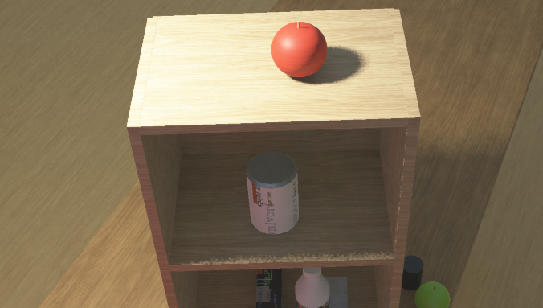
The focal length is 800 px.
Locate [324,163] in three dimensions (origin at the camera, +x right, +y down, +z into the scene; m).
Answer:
(0.086, 0.016, 1.309)

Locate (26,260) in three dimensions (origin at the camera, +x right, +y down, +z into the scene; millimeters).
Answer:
(-786, 341, 2580)

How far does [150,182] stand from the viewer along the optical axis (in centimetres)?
105.0

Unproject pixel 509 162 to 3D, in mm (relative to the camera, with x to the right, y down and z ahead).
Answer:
(836, 31, 2794)

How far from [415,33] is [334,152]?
819mm

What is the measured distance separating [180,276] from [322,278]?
0.229 meters

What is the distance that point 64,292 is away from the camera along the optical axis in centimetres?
150.4

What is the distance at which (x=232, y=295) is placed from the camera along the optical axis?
1463 mm

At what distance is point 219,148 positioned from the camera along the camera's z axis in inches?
52.21

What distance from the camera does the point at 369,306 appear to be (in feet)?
4.696

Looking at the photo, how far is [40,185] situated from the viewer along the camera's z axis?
2.819 metres

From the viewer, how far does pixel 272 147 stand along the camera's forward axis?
132.5cm

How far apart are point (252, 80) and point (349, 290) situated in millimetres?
571

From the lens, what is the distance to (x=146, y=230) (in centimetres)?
160.5

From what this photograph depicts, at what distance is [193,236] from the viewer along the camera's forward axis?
121.0 centimetres

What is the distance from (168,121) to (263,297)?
52.9 centimetres

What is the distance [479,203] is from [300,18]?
68.2cm
